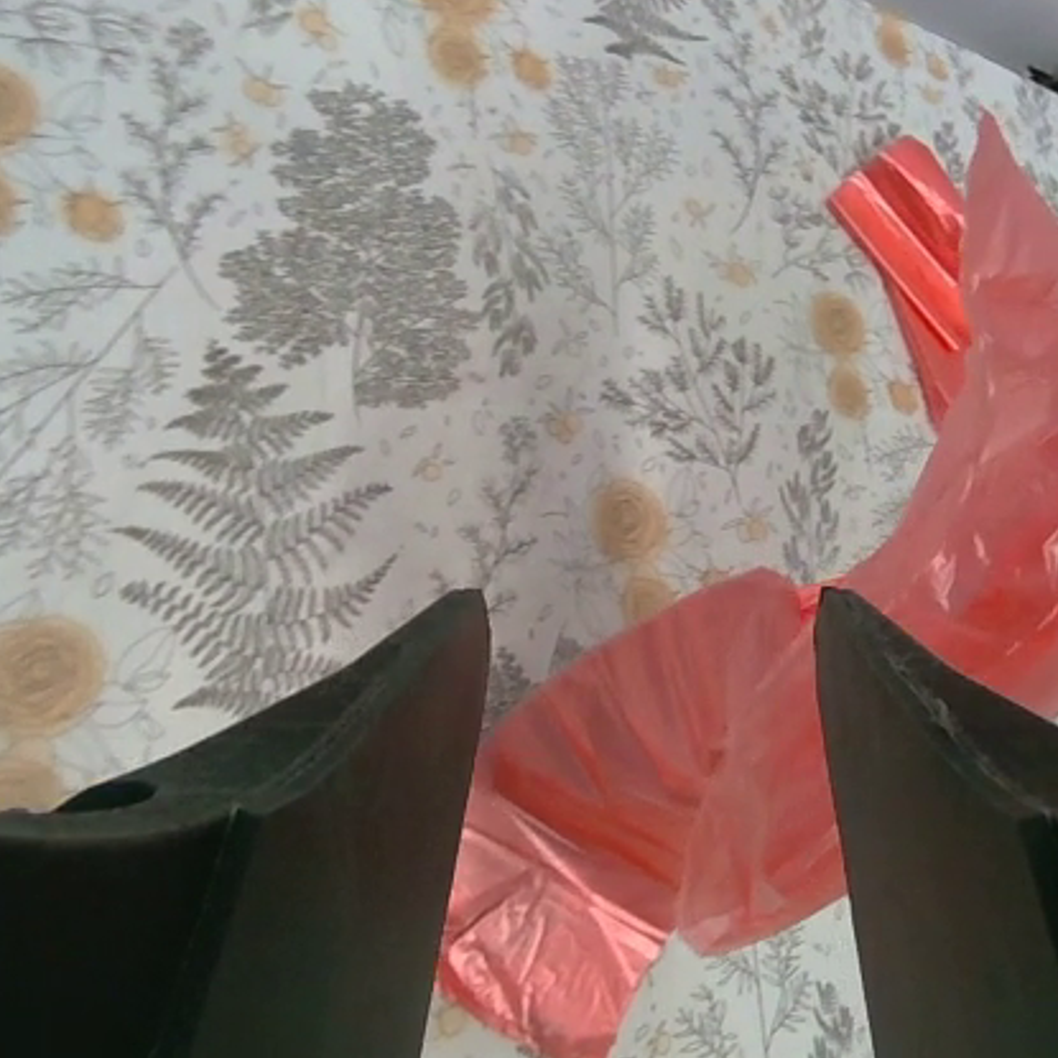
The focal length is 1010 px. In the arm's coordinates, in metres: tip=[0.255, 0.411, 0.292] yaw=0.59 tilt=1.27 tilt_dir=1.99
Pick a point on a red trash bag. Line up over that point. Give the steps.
Red trash bag: at (648, 801)
Going straight down, the gripper lands at: (304, 750)
Error right in the picture ≈ 0.136 m
Error up in the picture ≈ -0.016 m
Picture right, in the arm's axes = (cos(yaw), sin(yaw)) = (cos(0.59), sin(0.59)) = (0.831, 0.556)
Picture up, in the arm's axes = (-sin(yaw), cos(yaw)) = (-0.556, 0.831)
Move = error right * picture right + error up * picture up = 0.136 * (0.831, 0.556) + (-0.016) * (-0.556, 0.831) = (0.122, 0.062) m
Goal = tip + move = (0.255, 0.411) + (0.122, 0.062) = (0.377, 0.473) m
Distance to move = sqrt(0.122^2 + 0.062^2) = 0.137 m
Lined up before moving (within 0.02 m)? 0.137 >= 0.02, so no
